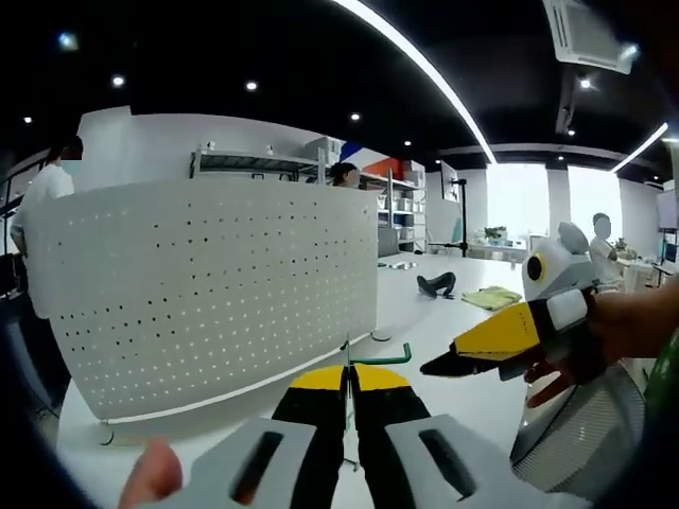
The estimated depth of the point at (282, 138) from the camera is 111.4 inches.
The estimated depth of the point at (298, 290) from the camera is 16.2 inches.
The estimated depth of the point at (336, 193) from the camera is 17.7 inches.
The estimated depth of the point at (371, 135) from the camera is 156.9 inches.
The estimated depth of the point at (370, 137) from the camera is 158.9 inches.
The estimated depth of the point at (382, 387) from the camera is 3.0 inches.
